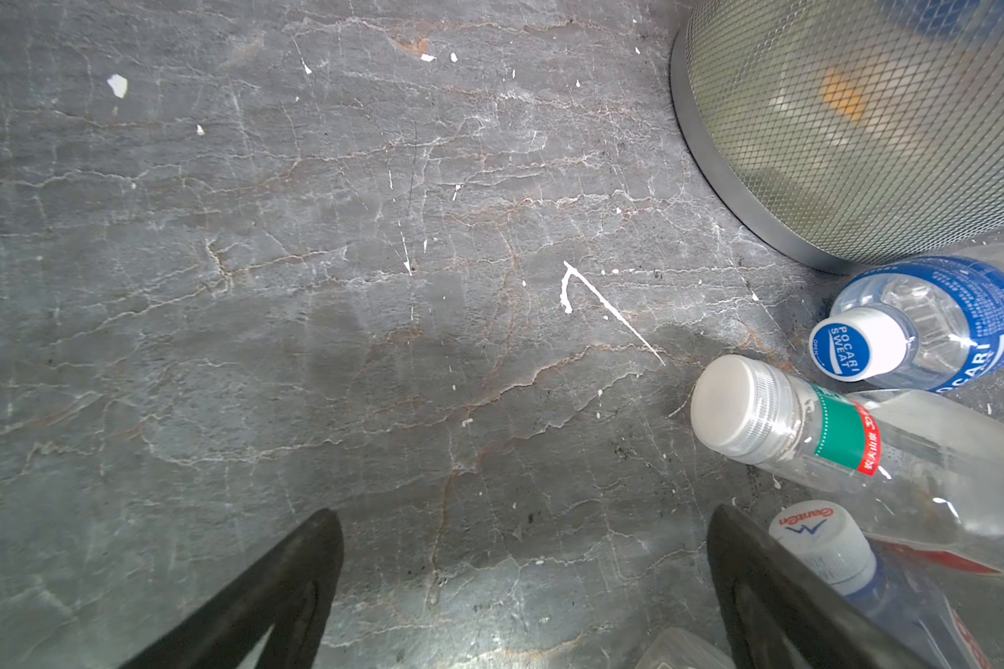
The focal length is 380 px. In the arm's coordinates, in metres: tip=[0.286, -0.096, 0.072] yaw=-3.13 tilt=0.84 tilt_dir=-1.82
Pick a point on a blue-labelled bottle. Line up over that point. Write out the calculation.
Blue-labelled bottle: at (933, 319)
Spot straight below the gripper: (480, 509)
Gap right in the image ≈ 0.196 m
Gap up in the image ≈ 0.073 m
Image right, in the arm's axes = (cos(yaw), sin(yaw)) = (cos(-3.13), sin(-3.13)) = (-1.000, -0.012)
Image up, in the arm's axes = (-sin(yaw), cos(yaw)) = (0.012, -1.000)
Move = gap right × image right + gap up × image up = 0.196 × (-1.000, -0.012) + 0.073 × (0.012, -1.000) = (-0.195, -0.075) m
Target = tip + move = (0.286, -0.096) + (-0.195, -0.075) = (0.091, -0.171) m
Distance to move = √((-0.195)² + (-0.075)²) = 0.209 m
Lined up before the move (within 0.02 m)? 0.209 ≥ 0.02, so no
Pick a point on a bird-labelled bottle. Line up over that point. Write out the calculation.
Bird-labelled bottle: at (948, 485)
Spot straight below the gripper: (480, 509)
Gap right in the image ≈ 0.171 m
Gap up in the image ≈ 0.007 m
Image right, in the arm's axes = (cos(yaw), sin(yaw)) = (cos(-3.13), sin(-3.13)) = (-1.000, -0.012)
Image up, in the arm's axes = (-sin(yaw), cos(yaw)) = (0.012, -1.000)
Move = gap right × image right + gap up × image up = 0.171 × (-1.000, -0.012) + 0.007 × (0.012, -1.000) = (-0.171, -0.009) m
Target = tip + move = (0.286, -0.096) + (-0.171, -0.009) = (0.115, -0.105) m
Distance to move = √((-0.171)² + (-0.009)²) = 0.171 m
Lined up before the move (within 0.02 m)? 0.171 ≥ 0.02, so no
